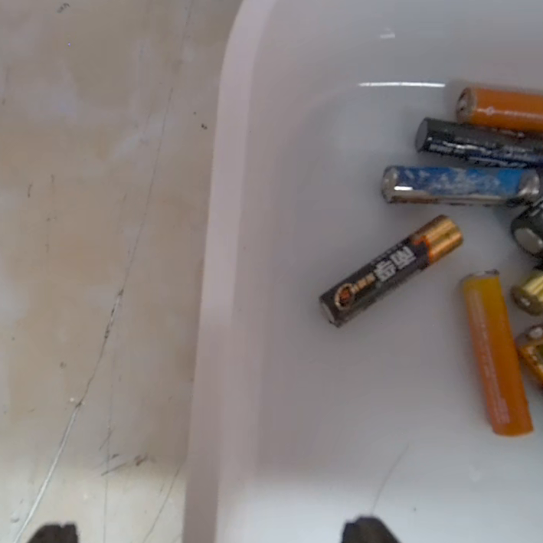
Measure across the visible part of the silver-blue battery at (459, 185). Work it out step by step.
True span ≈ 4.5 cm
Opposite edges: (381, 184), (540, 188)
Span in the image = √((540 − 381)² + (188 − 184)²) = 159 px
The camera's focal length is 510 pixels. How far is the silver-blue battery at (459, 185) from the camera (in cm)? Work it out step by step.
Distance = focal length × true span ÷ span in the image = 510 × 4.5 ÷ 159 = 14.4 cm
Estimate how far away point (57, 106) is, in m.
0.164
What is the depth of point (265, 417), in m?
0.153
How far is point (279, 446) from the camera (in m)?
0.153
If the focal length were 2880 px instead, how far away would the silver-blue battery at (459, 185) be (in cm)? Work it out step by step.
Distance = focal length × true span ÷ span in the image = 2880 × 4.5 ÷ 159 = 81.5 cm
